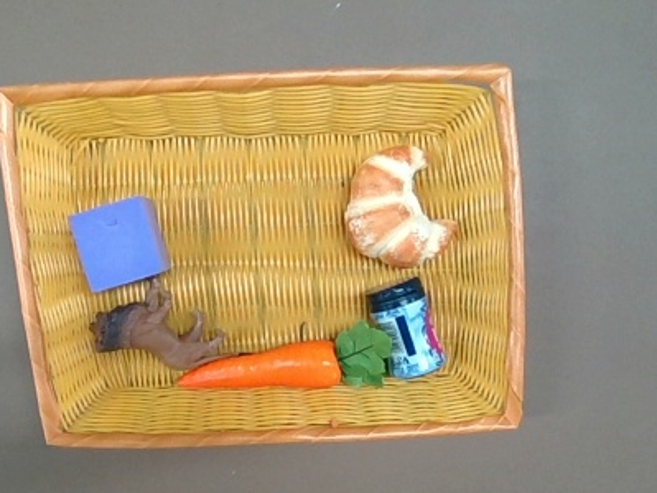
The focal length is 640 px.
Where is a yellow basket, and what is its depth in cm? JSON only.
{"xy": [260, 417], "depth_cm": 53.3}
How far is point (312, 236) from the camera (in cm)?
55.4
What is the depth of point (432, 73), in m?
0.48
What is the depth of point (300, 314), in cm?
56.3
